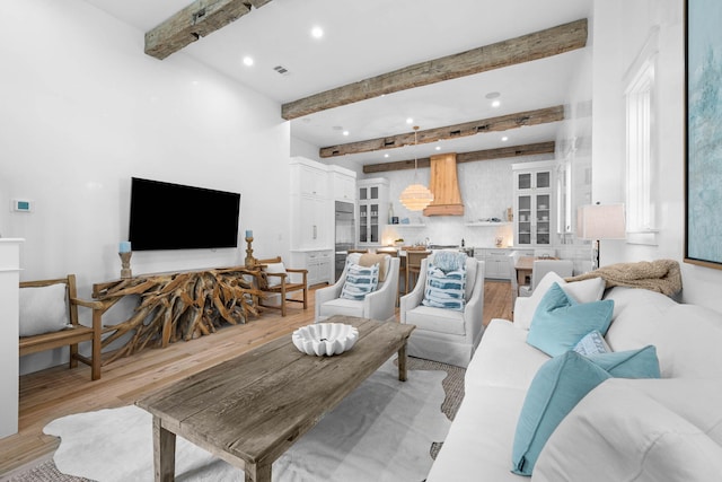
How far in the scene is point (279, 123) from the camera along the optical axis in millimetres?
5102

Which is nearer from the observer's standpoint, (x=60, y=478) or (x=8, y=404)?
(x=60, y=478)

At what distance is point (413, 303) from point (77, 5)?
13.0 ft

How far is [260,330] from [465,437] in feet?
9.80

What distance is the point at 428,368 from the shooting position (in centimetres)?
265

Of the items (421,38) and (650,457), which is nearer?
(650,457)

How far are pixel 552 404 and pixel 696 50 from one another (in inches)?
64.7

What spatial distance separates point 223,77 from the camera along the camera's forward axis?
4.24 m

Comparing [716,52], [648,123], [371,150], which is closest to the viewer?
[716,52]

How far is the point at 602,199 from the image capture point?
3.00 m

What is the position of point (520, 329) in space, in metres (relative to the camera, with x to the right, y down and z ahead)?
(1.12, 0.62, 2.34)

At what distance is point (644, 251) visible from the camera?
2.21m

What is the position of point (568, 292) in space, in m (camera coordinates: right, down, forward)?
(1.27, 0.32, 2.04)

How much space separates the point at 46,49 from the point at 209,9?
1348 mm

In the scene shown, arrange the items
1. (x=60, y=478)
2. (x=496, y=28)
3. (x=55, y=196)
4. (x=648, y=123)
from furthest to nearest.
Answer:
(x=496, y=28) > (x=55, y=196) > (x=648, y=123) > (x=60, y=478)

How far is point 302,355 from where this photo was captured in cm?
187

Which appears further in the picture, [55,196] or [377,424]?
[55,196]

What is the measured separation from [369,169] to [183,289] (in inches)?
255

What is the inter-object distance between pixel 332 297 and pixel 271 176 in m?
2.33

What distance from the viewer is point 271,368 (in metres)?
1.69

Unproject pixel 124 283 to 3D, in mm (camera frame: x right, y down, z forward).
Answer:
(-2139, 388, 3012)

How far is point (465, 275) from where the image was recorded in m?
3.07

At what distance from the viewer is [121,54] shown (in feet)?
10.6
